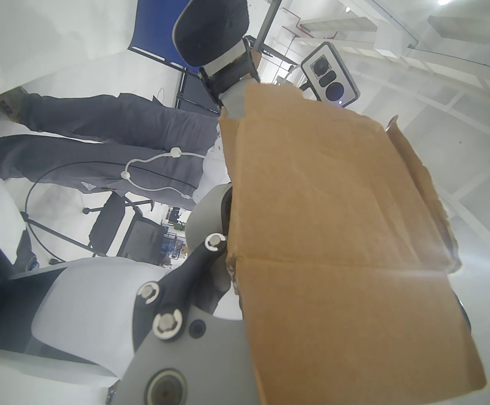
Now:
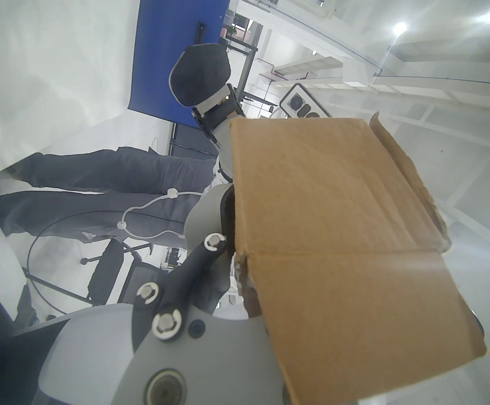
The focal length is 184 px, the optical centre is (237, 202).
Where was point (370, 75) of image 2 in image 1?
[404, 46]
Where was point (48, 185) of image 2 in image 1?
[46, 129]
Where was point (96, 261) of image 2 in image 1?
[98, 212]
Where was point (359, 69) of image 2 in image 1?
[394, 37]
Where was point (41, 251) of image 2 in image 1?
[42, 197]
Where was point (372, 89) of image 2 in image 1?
[404, 62]
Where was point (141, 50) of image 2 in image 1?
out of view
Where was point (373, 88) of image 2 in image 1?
[404, 61]
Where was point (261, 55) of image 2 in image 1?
[288, 4]
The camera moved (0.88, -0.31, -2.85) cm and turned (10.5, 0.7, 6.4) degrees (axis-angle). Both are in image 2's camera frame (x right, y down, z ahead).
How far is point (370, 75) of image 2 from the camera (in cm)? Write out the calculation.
In image 1: (404, 46)
Lens distortion: too large to triangulate
Depth by eye ≈ 471.3 cm
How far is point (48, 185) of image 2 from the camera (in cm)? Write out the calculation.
In image 1: (46, 129)
Lens distortion: too large to triangulate
Depth by eye ≈ 77.6 cm
